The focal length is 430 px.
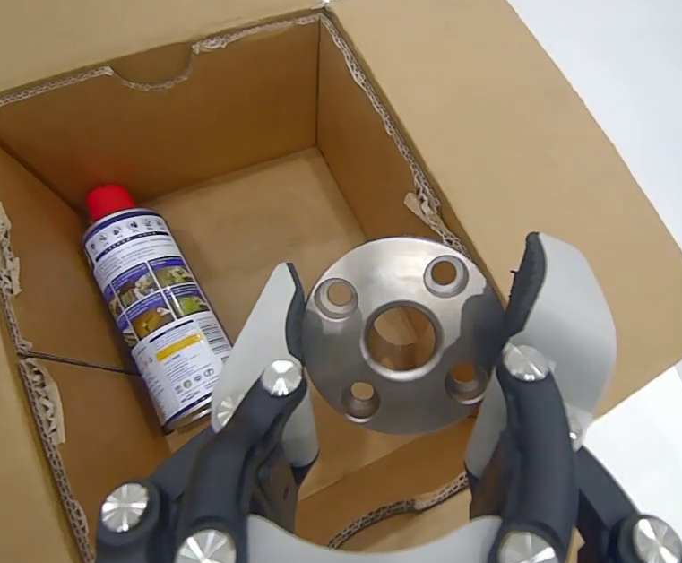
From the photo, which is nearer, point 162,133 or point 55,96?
point 55,96

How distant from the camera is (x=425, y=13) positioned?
0.911 feet

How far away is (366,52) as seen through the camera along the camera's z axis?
267 millimetres

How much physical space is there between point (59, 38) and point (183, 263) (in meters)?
0.16

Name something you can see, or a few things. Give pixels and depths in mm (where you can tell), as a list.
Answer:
- round metal flange (398, 345)
- open cardboard box (509, 108): 259 mm
- spray can (154, 301): 310 mm

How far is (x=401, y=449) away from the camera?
34.3cm

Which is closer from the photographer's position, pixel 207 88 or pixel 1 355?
pixel 1 355

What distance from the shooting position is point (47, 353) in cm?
23.5

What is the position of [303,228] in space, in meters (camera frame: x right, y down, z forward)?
(-0.037, -0.048, 0.398)

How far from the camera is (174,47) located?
259mm

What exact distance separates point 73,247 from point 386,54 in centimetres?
26.0

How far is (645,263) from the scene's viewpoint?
0.762 ft

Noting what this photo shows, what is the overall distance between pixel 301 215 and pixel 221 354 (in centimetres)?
14.9

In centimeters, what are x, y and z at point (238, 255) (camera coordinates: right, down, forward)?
(-9.2, -2.2, 38.7)

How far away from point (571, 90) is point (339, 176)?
0.20 m

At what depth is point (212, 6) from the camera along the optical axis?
0.26 m

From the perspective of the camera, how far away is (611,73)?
52.54 inches

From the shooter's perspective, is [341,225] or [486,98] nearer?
[486,98]
